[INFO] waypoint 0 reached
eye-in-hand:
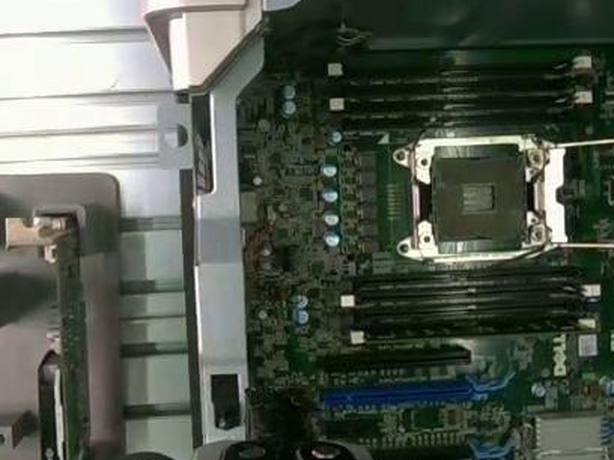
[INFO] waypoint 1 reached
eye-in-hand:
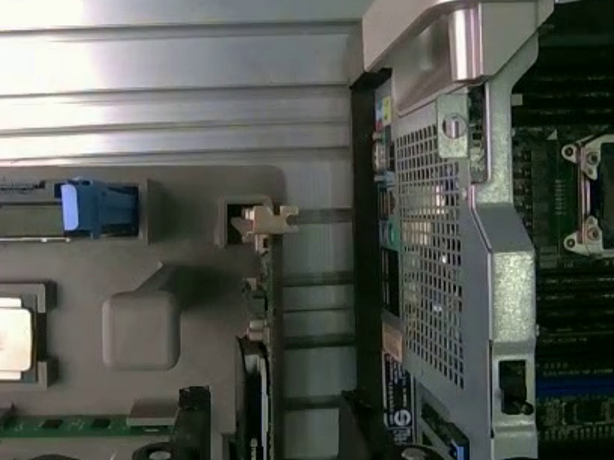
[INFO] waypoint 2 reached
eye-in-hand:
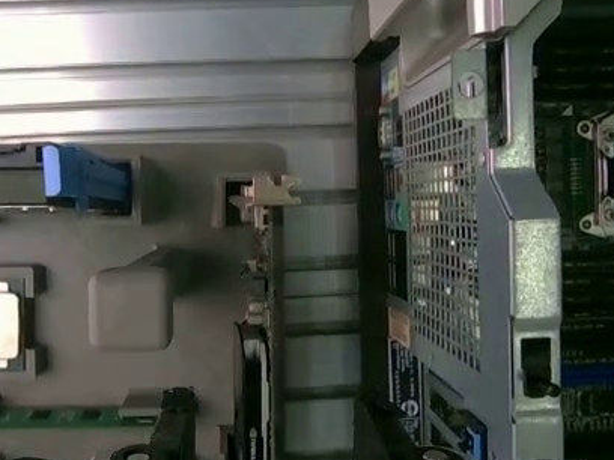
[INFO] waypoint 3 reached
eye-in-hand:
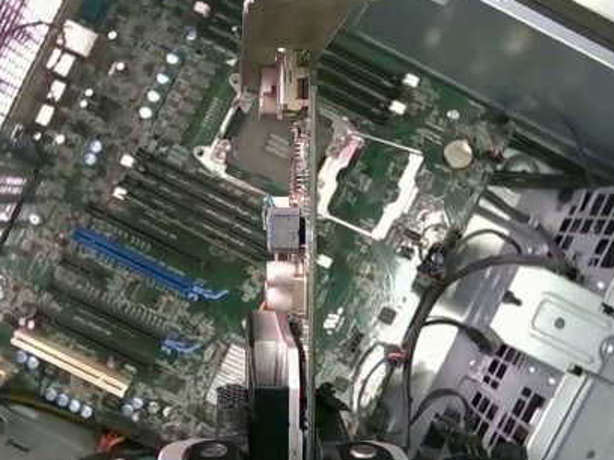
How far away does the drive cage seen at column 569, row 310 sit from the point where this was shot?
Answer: Roughly 35 centimetres.
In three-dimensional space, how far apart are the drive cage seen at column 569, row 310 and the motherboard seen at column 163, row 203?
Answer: The distance is about 26 centimetres.
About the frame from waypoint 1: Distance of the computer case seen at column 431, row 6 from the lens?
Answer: I'd say 22 centimetres.
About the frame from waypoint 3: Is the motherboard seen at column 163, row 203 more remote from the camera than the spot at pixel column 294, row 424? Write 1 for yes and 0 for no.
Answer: 1
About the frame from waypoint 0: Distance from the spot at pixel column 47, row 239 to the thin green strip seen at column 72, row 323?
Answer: Best guess: 8 centimetres.
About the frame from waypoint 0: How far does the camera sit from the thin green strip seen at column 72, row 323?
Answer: Somewhere near 31 centimetres.
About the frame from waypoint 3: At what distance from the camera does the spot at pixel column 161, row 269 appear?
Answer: About 41 centimetres.
